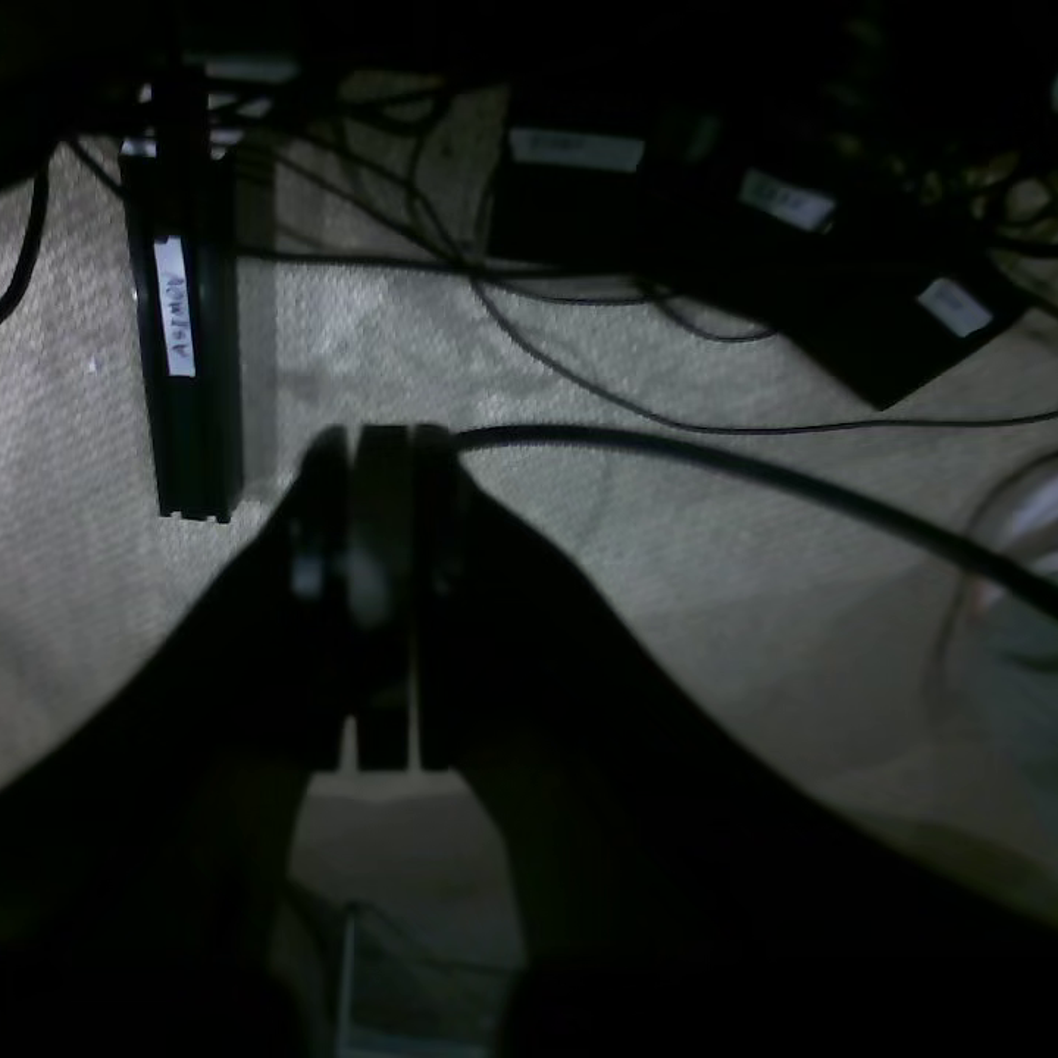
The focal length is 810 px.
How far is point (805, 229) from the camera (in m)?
0.526
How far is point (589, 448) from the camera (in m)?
0.684
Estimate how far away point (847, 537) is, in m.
0.733
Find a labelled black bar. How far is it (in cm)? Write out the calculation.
Pixel: (180, 366)
Edges: (135, 298), (235, 295)
Apparent size = √((235 - 135)² + (298 - 295)²) = 100 px
True size ≈ 6.8 cm
Depth = focal length · true size / apparent size = 810 · 6.8 / 100 = 55.1 cm
